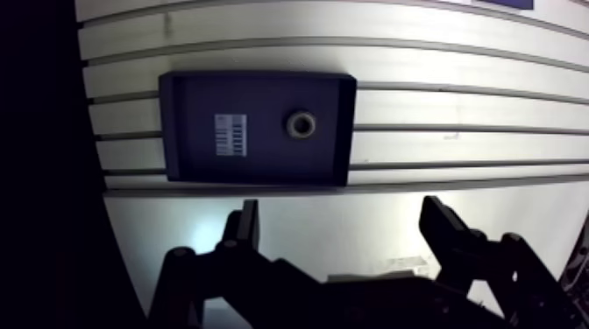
Looking through the camera, the surface at (145, 62) is about 35.5 cm away.
Looking through the camera, the bearing seen at (301, 123) is about 37.6 cm away.
Looking through the camera, the dark tray seen at (197, 105) is about 36.9 cm away.
